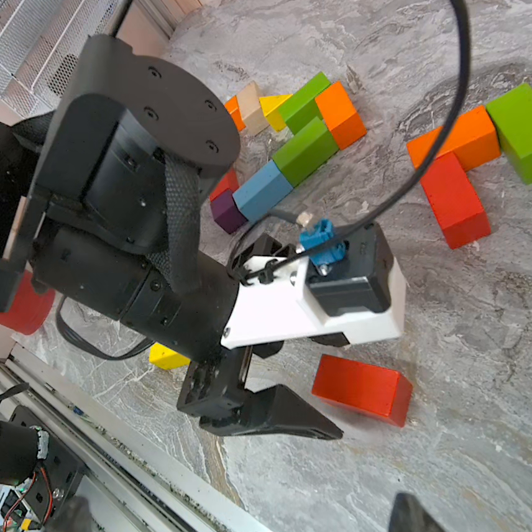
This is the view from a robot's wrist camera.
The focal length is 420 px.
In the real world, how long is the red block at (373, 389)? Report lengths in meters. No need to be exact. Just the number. 0.06
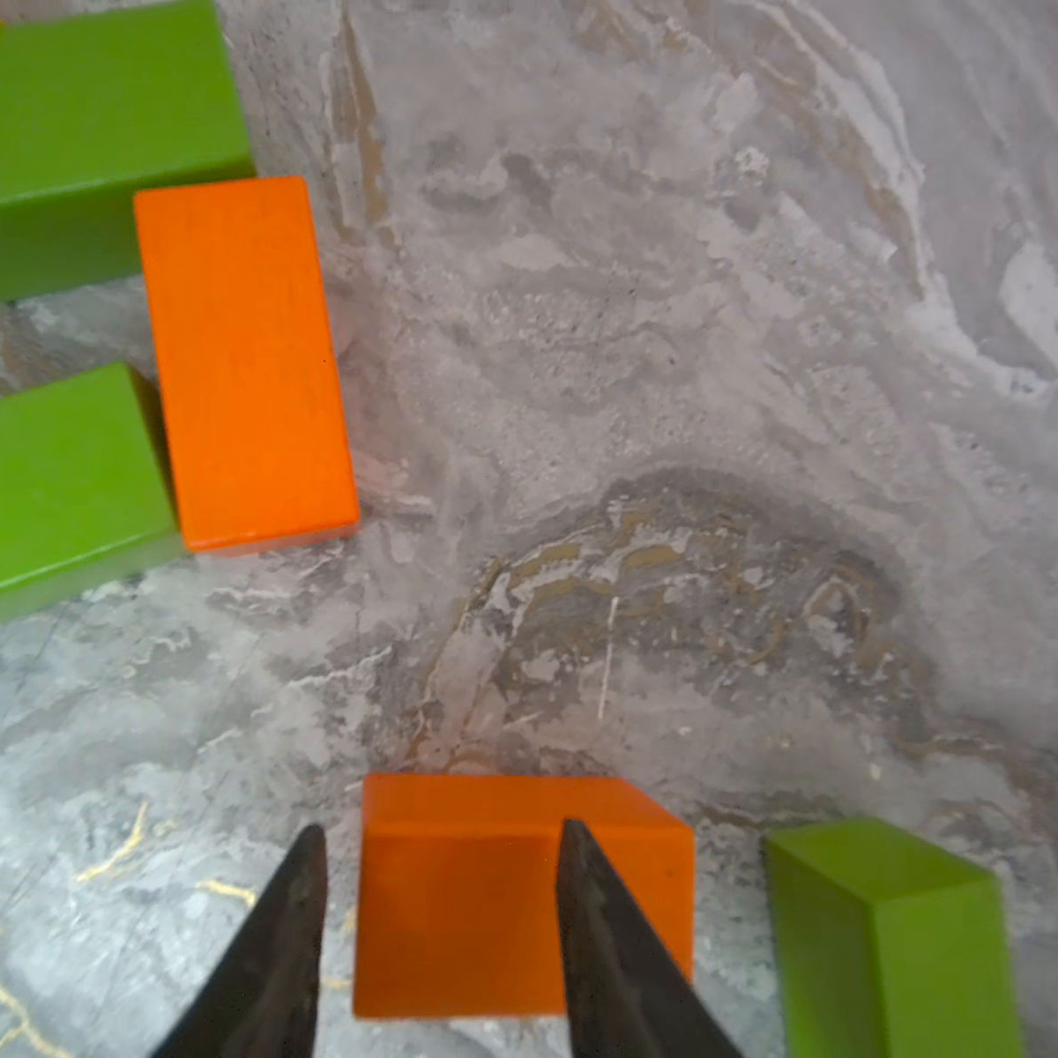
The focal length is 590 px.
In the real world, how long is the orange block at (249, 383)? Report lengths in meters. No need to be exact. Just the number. 0.06
